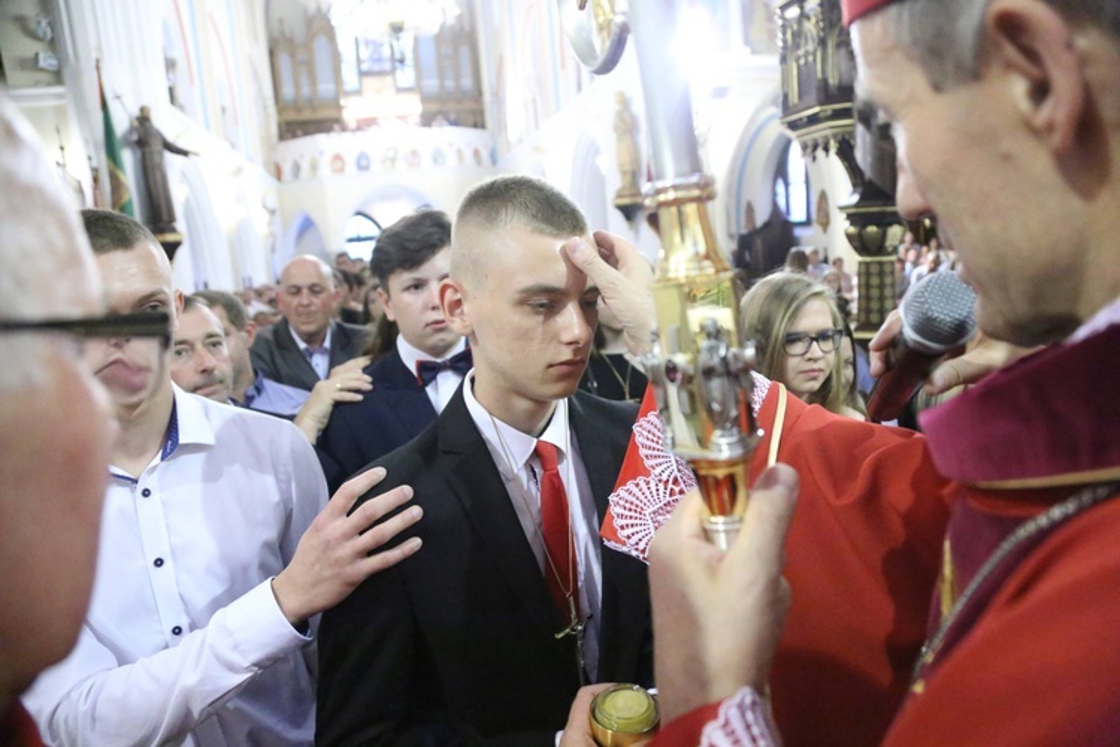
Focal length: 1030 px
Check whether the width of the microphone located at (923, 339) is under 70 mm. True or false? True
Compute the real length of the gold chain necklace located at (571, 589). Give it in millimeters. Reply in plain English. The longest measurement of the gold chain necklace located at (571, 589) is around 364 mm.
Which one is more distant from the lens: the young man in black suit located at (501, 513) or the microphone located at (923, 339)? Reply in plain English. From the camera's viewpoint, the farther of the young man in black suit located at (501, 513) and the microphone located at (923, 339) is the young man in black suit.
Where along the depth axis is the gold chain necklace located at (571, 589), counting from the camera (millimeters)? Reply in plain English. The z-distance from the camera to the gold chain necklace located at (571, 589) is 1356 mm.
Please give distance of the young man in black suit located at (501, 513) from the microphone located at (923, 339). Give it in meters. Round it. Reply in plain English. The segment joining the young man in black suit located at (501, 513) and the microphone located at (923, 339) has a length of 0.55 m.
